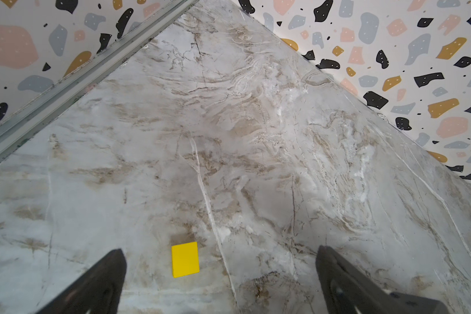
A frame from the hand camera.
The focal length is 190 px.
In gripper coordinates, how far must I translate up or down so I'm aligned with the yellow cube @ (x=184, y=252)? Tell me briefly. Move the gripper 11.2 cm down.
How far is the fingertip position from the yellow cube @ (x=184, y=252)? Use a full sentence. The Euclidean distance from the gripper fingertips to the yellow cube @ (x=184, y=252) is 15.0 cm.
